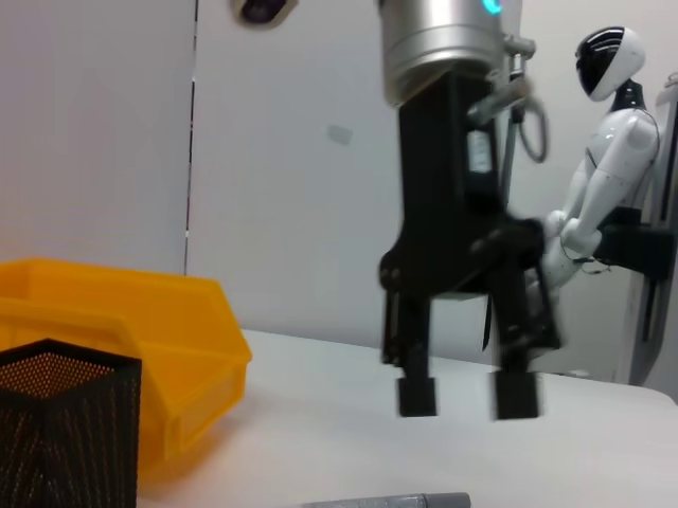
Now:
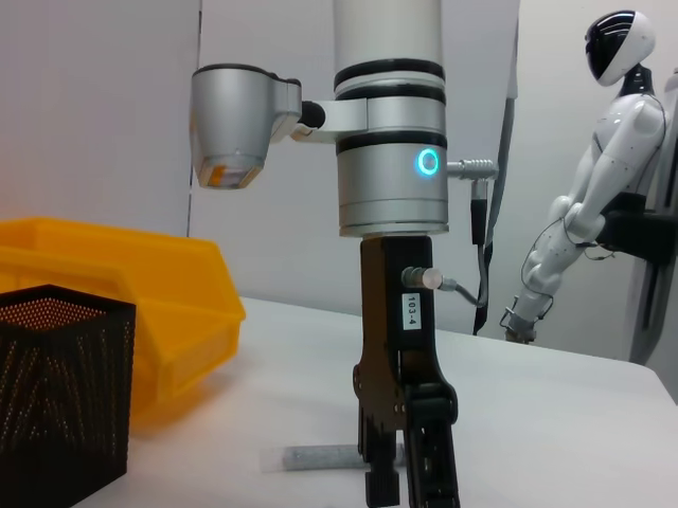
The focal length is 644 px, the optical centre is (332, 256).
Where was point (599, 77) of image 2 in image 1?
[590, 93]
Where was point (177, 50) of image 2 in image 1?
[171, 80]
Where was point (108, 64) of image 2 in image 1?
[102, 97]
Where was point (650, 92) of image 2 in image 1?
[642, 107]
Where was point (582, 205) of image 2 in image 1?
[578, 221]
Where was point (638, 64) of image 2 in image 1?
[629, 79]
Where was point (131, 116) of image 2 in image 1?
[127, 149]
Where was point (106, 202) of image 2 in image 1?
[102, 239]
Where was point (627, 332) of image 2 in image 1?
[627, 347]
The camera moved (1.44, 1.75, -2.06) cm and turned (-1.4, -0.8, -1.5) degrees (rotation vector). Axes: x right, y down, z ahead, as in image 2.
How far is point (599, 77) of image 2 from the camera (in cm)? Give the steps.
Same point in image 1: (590, 93)
Lens distortion: small
Without the rotation = (590, 93) rotated by (1.4, 0.8, 1.5) degrees = (607, 82)
Disparity in x = 607 - 599 = 8 px, too small to triangulate
Depth ~ 191.9 cm
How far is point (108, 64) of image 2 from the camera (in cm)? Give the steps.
Same point in image 1: (102, 97)
Lens distortion: small
Without the rotation = (102, 97) rotated by (1.4, 0.8, 1.5) degrees = (115, 75)
Disparity in y = 75 - 64 = 11 px
Pixels from centre = 75 - 256 = -181 px
Depth = (focal length * move down - pixels from centre * move ahead) / disparity = (644 * 1.75 - (-181) * (-2.06)) / 11 = (1127 - 372.86) / 11 = 754.14 / 11 = 68.6 cm
